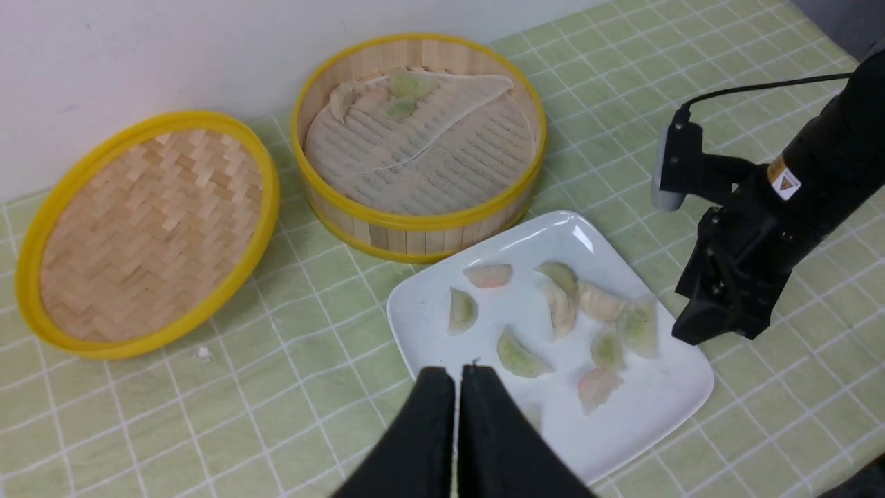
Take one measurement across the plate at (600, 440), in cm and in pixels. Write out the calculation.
Physical size ≈ 23.9 cm
Edges: (461, 252), (636, 456)
Size in the image = √((636 - 461)² + (456 - 252)²) = 269 px
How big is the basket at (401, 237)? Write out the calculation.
Physical size ≈ 25.2 cm
Edges: (303, 177), (543, 112)
Size in the image = √((543 - 303)² + (177 - 112)²) = 249 px
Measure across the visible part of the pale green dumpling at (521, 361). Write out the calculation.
Physical size ≈ 4.7 cm
Edges: (499, 338), (536, 377)
Size in the image = √((536 - 499)² + (377 - 338)²) = 54 px
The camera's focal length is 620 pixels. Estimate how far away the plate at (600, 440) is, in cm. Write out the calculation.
Depth = focal length · physical size / size in the image = 620 · 23.9 / 269 = 55.1 cm
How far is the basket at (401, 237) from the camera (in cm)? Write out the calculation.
Depth = focal length · physical size / size in the image = 620 · 25.2 / 249 = 62.7 cm
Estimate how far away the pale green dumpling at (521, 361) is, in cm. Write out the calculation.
Depth = focal length · physical size / size in the image = 620 · 4.7 / 54 = 54.0 cm
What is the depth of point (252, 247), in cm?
52.8
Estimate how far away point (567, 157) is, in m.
0.70
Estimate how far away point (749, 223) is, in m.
0.42
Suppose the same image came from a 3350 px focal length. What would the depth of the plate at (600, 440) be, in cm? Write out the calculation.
Depth = focal length · physical size / size in the image = 3350 · 23.9 / 269 = 297.6 cm
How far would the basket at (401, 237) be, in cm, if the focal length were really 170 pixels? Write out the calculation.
Depth = focal length · physical size / size in the image = 170 · 25.2 / 249 = 17.2 cm
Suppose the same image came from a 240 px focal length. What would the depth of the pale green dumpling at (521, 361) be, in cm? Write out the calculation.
Depth = focal length · physical size / size in the image = 240 · 4.7 / 54 = 20.9 cm
